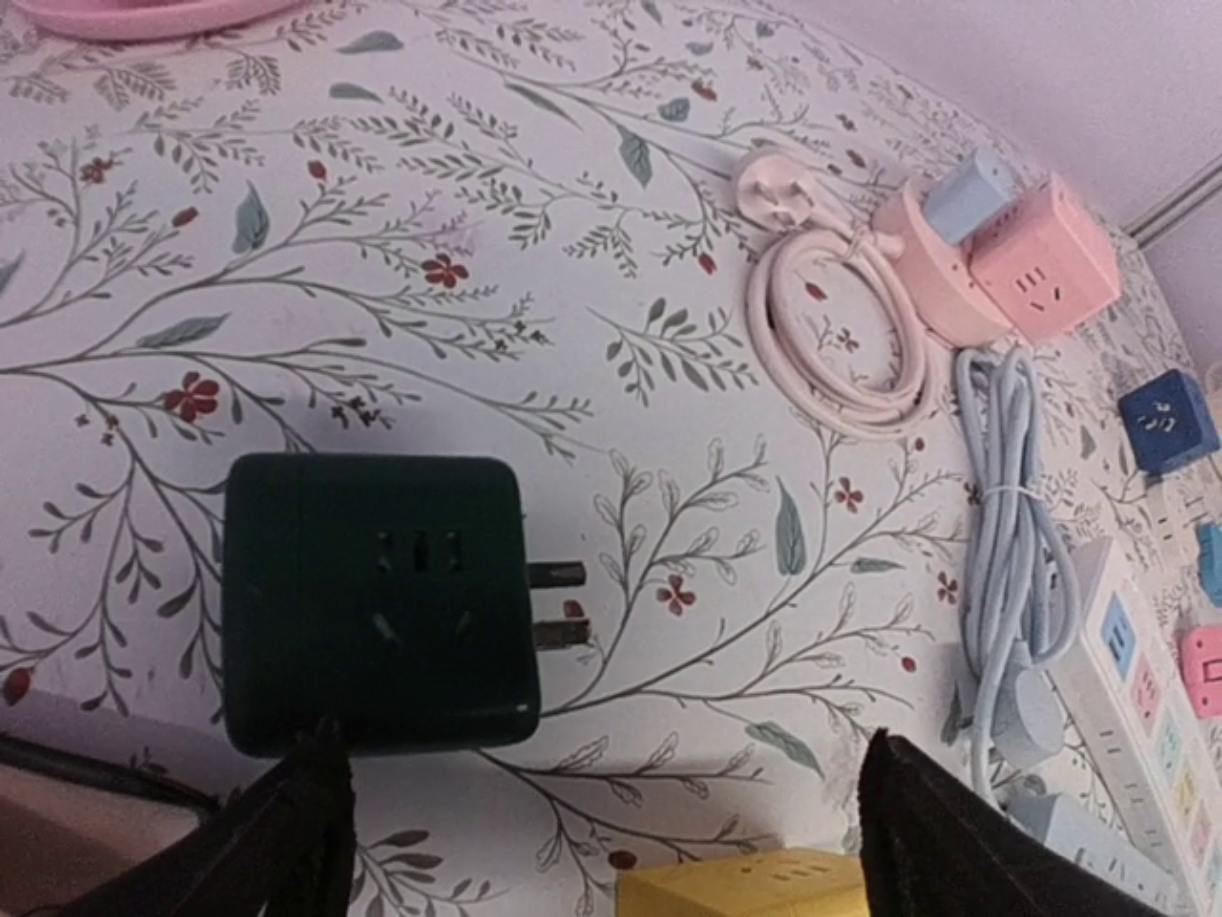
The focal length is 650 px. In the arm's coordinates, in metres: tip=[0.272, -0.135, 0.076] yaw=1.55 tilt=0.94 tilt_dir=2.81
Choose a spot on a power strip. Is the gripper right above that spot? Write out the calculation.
Power strip: pixel (1117, 679)
Spot straight below the gripper: (500, 759)
Offset right in the image ≈ 0.272 m
Offset up in the image ≈ 0.006 m
Image right, in the arm's axes = (cos(yaw), sin(yaw)) = (cos(1.55), sin(1.55)) = (0.021, 1.000)
Image up, in the arm's axes = (-sin(yaw), cos(yaw)) = (-1.000, 0.021)
Move = offset right · image right + offset up · image up = 0.272 · (0.021, 1.000) + 0.006 · (-1.000, 0.021) = (0.000, 0.272) m
New position = tip + move = (0.272, -0.135) + (0.000, 0.272) = (0.272, 0.137) m
Length of the move = √(0.000² + 0.272²) = 0.272 m
Lined up (within 0.02 m)? 0.272 ≥ 0.02, so no
